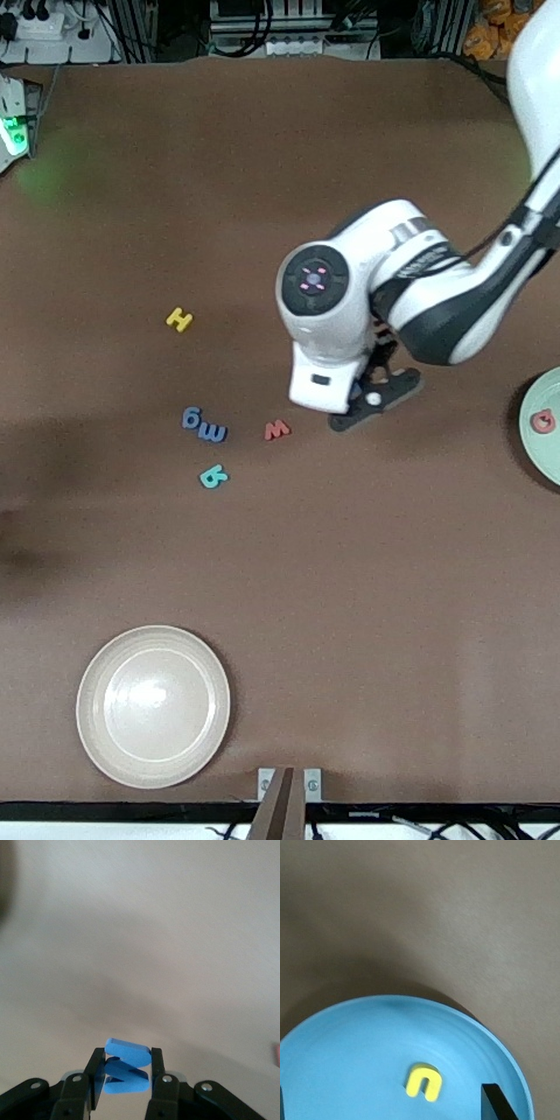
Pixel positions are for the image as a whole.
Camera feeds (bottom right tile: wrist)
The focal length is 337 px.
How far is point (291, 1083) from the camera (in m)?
0.241
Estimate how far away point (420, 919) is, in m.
0.231
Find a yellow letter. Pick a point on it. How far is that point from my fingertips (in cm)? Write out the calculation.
Where the fingertips would meet: at (383, 1089), depth ≈ 16.4 cm
Yellow letter: at (434, 1083), depth ≈ 23.9 cm
Forward = object depth - fingertip depth = 23.9 - 16.4 = 7.5 cm
Right of the fingertips ≈ 3.2 cm
Down from the fingertips ≈ 2.4 cm
Straight-line distance = sqrt(forward^2 + right^2 + down^2) = sqrt(7.5^2 + 3.2^2 + 2.4^2) = 8.5 cm
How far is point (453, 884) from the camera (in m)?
0.227
